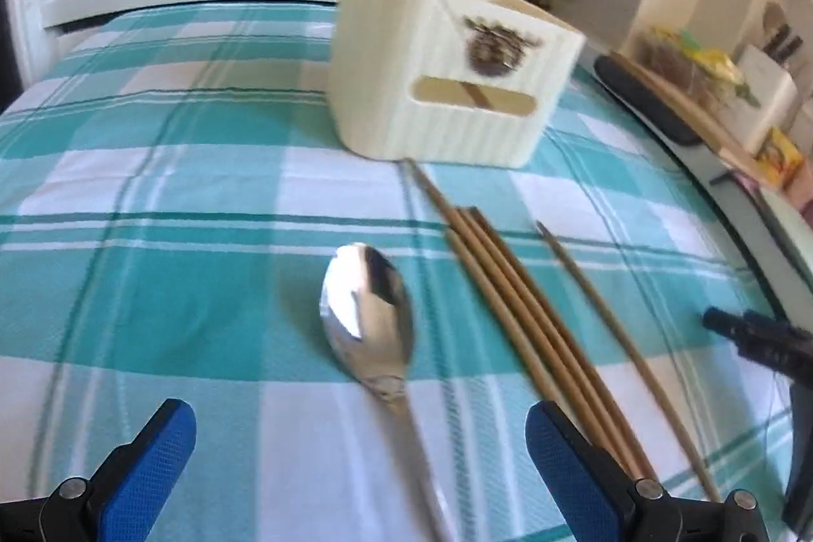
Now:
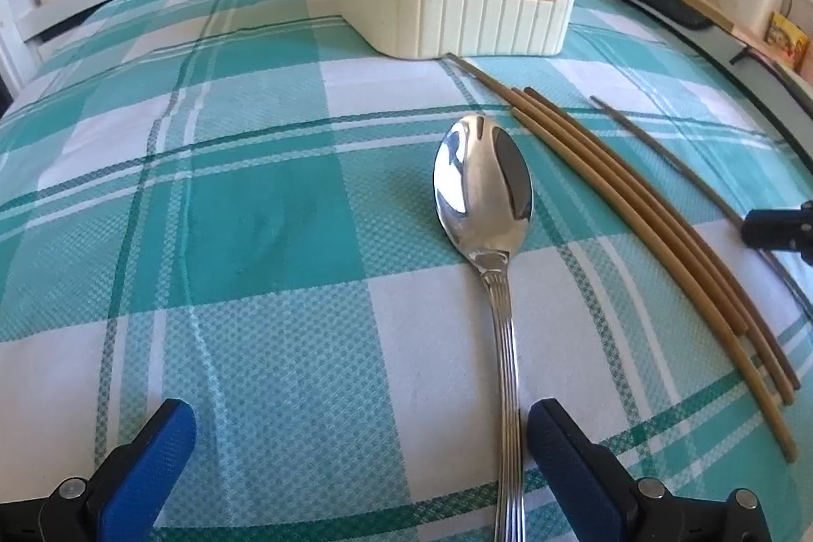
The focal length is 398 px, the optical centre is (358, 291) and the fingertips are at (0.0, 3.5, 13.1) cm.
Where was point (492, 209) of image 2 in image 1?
[382, 338]
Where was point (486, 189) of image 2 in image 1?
[378, 319]
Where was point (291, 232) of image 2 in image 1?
[213, 324]
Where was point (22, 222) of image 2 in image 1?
out of view
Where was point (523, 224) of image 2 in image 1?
[409, 356]
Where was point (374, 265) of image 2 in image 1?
[271, 370]
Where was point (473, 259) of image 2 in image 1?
[365, 379]
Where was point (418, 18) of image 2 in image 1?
[385, 121]
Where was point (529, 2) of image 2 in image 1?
[500, 116]
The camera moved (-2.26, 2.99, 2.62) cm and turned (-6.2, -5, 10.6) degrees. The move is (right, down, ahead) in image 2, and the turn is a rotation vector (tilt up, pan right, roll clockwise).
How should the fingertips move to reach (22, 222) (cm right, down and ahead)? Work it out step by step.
In image 1: out of view, so can't triangulate
Depth by eye ≈ 16.4 cm
Right of the camera ≈ -19.3 cm
Down from the camera ≈ -4.0 cm
Offset = (right, down, depth) - fingertips = (-19.3, -4.0, 16.4) - (0.0, 3.5, 13.1) = (-19.3, -7.5, 3.3) cm
Is that point where the fingertips would close? no
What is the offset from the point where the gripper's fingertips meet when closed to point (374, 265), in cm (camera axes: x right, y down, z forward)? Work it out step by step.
In image 1: (271, 370)
Lens distortion: small
Corrected for the turn = (271, 370) rotated by (6.2, 5, -10.6) degrees = (319, 336)
Parallax in y = 336 - 265 = 71 px
Pixels from centre = 336 - 291 = 45 px
Depth = (focal length * move down - pixels from centre * move ahead) / parallax = (398 * 2.99 - 45 * 2.62) / 71 = (1190.02 - 117.9) / 71 = 1072.12 / 71 = 15.1 cm
Right of the camera = (x - centre x) * depth / focal length = (374 - 358) * 15.1 / 398 = 0.6 cm
Down from the camera = (y - centre y) * depth / focal length = (265 - 291) * 15.1 / 398 = -1.0 cm
Offset = (right, down, depth) - fingertips = (0.6, -1.0, 15.1) - (0.0, 3.5, 13.1) = (0.6, -4.5, 2.0) cm
Is that point where the fingertips would close? no
